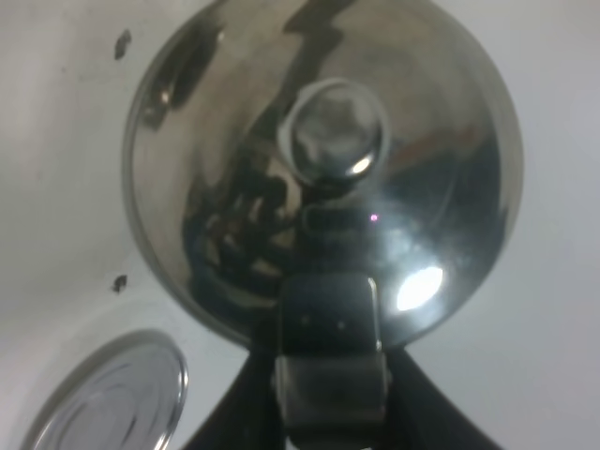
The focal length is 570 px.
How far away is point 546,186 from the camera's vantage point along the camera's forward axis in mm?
366

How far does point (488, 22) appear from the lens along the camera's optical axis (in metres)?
0.35

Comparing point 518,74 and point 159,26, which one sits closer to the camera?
point 159,26

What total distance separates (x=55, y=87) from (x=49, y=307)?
72mm

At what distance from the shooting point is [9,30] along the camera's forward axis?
0.15 m

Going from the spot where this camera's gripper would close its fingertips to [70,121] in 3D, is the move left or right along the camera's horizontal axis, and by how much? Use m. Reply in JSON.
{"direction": "left", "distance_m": 0.072}

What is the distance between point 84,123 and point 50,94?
1.6 cm

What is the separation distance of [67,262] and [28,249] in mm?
17

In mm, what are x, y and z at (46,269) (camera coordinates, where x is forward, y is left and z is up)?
(184, 81, -14)

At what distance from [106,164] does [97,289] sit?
0.05 m

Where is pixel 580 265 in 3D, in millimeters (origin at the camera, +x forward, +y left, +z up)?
(371, -179, -26)

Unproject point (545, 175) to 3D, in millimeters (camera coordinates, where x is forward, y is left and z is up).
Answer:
(364, -154, 32)

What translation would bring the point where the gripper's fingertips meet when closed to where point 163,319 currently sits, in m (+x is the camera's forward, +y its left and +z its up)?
(0.130, 0.063, -0.011)

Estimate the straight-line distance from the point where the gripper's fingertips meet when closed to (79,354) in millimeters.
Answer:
125

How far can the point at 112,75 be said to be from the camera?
0.18 metres

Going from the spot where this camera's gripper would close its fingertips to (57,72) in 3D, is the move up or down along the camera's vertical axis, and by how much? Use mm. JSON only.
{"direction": "up", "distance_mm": 73}

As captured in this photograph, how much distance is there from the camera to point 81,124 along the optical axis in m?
0.18

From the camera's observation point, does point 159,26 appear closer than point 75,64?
No

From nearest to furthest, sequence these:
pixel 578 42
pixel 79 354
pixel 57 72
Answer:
1. pixel 57 72
2. pixel 79 354
3. pixel 578 42

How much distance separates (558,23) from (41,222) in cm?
30.6

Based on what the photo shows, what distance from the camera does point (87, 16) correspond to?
0.17m

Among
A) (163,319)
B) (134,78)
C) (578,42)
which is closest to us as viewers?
(134,78)

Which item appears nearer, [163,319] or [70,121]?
[70,121]

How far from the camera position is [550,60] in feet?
1.14

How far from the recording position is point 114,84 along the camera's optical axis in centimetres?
18.3

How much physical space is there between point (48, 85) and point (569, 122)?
0.991 ft

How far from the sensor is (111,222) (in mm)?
202
